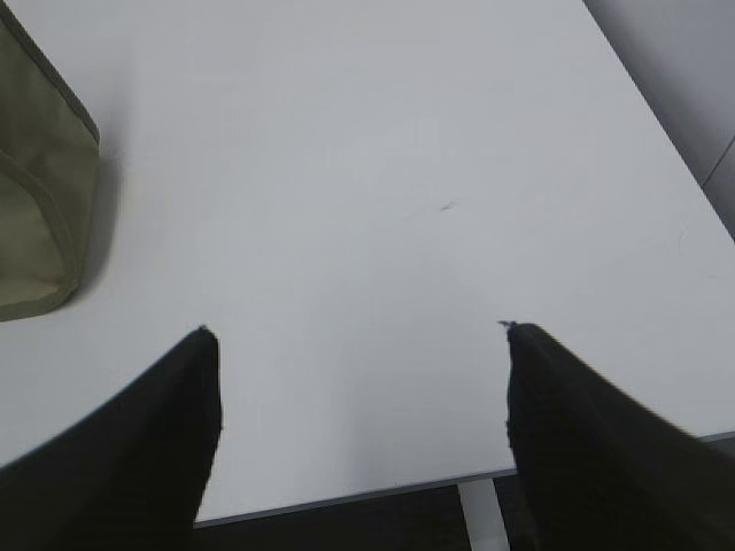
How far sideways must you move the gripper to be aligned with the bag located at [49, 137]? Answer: 21.1 cm left
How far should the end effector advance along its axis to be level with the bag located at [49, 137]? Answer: approximately 29.7 cm
